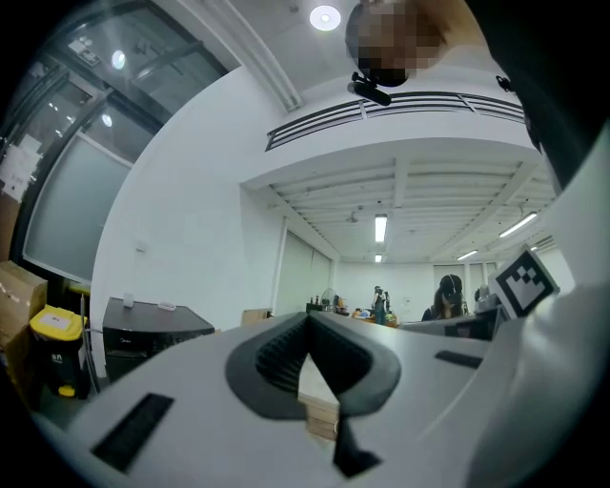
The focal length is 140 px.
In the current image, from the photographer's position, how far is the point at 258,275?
2.044m

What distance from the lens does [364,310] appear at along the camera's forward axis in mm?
5220

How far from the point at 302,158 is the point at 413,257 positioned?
18.147ft

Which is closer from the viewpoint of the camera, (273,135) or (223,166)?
(223,166)

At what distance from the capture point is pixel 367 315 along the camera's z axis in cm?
495.6

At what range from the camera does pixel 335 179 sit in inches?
72.73

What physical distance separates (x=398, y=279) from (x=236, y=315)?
5.784 m

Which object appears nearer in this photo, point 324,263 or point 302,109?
point 302,109

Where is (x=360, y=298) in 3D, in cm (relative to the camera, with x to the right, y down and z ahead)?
(220.4, 228.1, 541.7)

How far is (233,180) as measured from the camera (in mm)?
1639

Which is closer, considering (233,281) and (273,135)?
(233,281)

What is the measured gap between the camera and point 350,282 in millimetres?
5737

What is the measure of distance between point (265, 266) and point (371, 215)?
2.122m

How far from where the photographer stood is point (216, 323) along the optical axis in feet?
4.453

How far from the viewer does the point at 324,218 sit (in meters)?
2.999

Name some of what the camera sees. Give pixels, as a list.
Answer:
- machine (153, 334)

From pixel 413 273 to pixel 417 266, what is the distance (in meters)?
0.348

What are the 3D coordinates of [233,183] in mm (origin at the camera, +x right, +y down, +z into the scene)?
(-929, -763, 1651)
